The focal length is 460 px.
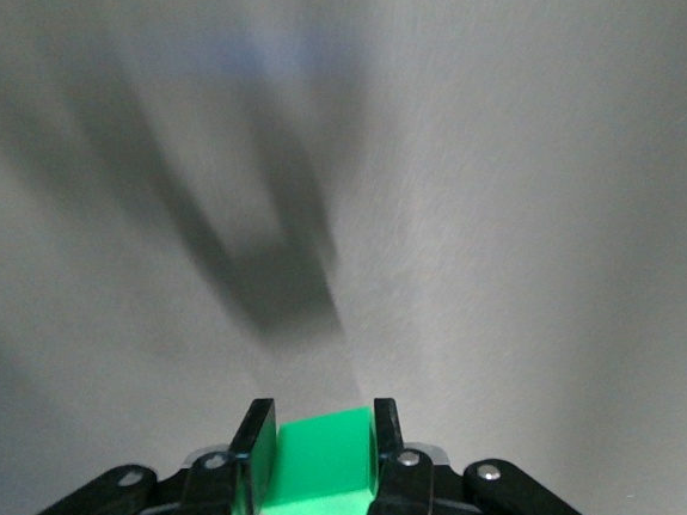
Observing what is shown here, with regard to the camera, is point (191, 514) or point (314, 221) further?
point (314, 221)

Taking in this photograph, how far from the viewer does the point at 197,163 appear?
15.7 centimetres

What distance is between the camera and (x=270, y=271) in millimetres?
182

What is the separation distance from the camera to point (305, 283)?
187 mm

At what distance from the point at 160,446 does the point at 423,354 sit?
0.14 m

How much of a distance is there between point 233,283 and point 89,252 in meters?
0.05

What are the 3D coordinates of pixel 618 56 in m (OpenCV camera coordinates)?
(0.089, -0.065, 0.148)

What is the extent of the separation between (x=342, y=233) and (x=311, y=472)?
0.08 metres

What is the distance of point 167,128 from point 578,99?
0.14m

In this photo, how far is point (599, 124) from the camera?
160mm

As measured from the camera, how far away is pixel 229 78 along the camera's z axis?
5.65 inches

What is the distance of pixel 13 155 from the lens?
15.1cm

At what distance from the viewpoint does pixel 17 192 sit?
158mm

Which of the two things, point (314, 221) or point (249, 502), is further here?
point (314, 221)

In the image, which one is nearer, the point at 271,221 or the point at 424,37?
the point at 424,37

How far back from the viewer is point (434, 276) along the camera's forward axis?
7.46 inches

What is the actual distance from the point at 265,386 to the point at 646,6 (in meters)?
0.20

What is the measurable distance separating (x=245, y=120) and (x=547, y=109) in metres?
0.10

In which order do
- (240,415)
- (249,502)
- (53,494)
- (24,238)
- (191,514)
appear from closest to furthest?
(191,514)
(249,502)
(24,238)
(240,415)
(53,494)

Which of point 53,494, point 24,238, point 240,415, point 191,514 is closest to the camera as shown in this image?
point 191,514

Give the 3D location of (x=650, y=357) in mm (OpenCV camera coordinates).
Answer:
(155, 51, 227)

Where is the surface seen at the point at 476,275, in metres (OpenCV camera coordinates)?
(0.055, 0.008, 0.191)

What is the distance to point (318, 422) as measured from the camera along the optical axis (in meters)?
0.15
